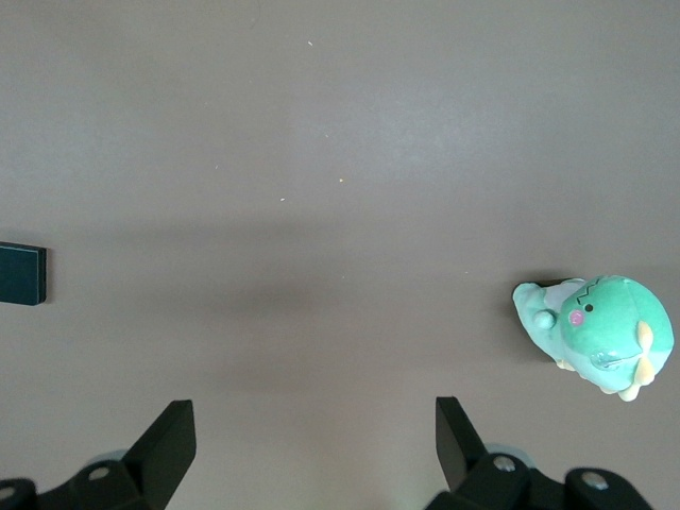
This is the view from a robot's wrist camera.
(1) In order to align with the plush dinosaur, should the arm translate left or right?
Solution: Right
(2) In the direction the gripper is pointing, how far off is the plush dinosaur?
Solution: 24.9 cm
